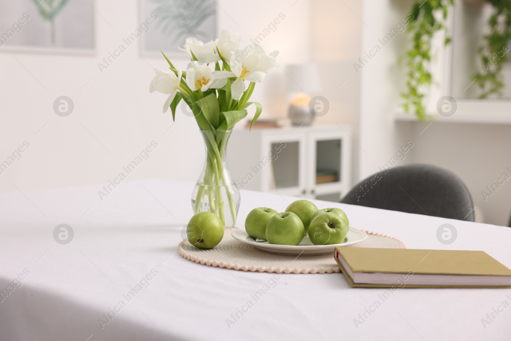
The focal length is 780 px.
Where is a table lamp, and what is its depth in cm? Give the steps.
Location: (303, 88)
Edges: (300, 125), (303, 64)
Span in pixels = sqrt((303 - 300)**2 + (125 - 64)**2) = 61 px
Real span ~ 28.0 cm
Depth = focal length * real span / span in pixels = 780 * 28.0 / 61 = 358.0 cm
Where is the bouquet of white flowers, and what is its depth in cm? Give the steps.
Location: (215, 106)
Edges: (224, 29), (224, 224)
Span in pixels = 224 - 29 = 195 px
Real span ~ 36.9 cm
Depth = focal length * real span / span in pixels = 780 * 36.9 / 195 = 147.6 cm
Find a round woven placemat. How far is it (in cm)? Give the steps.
Location: (272, 261)
Edges: (183, 256), (406, 247)
Span in pixels = sqrt((406 - 183)**2 + (256 - 247)**2) = 223 px
Real span ~ 37.8 cm
Depth = focal length * real span / span in pixels = 780 * 37.8 / 223 = 132.2 cm
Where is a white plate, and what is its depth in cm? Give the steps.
Location: (302, 246)
Edges: (235, 238), (367, 236)
Span in pixels = sqrt((367 - 235)**2 + (238 - 236)**2) = 132 px
Real span ~ 22.6 cm
Depth = focal length * real span / span in pixels = 780 * 22.6 / 132 = 133.5 cm
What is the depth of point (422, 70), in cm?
381.9
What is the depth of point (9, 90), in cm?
264.3
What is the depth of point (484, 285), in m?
1.190
